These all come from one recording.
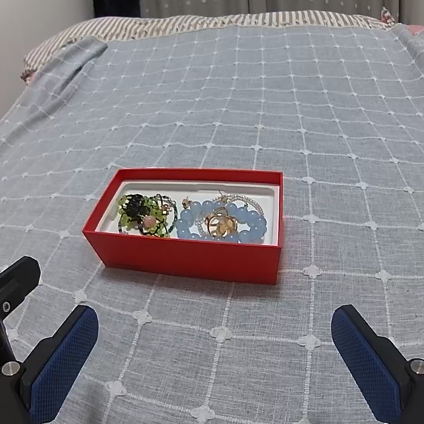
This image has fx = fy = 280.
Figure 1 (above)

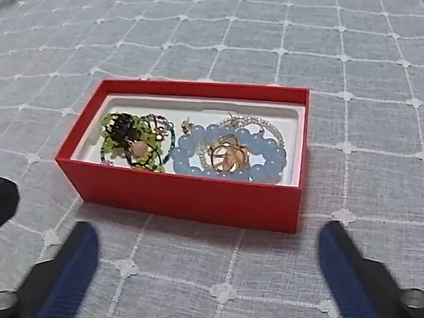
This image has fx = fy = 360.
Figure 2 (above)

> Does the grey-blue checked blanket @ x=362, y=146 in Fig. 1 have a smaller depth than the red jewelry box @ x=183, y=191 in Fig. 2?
no
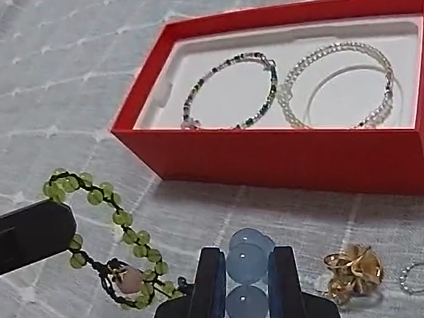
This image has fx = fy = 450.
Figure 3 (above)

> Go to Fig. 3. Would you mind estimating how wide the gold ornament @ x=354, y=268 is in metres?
0.027 metres
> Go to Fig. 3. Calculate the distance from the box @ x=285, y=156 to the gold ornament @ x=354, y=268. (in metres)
0.065 metres
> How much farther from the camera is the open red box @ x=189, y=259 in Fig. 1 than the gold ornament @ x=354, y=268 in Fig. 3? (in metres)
0.035 metres
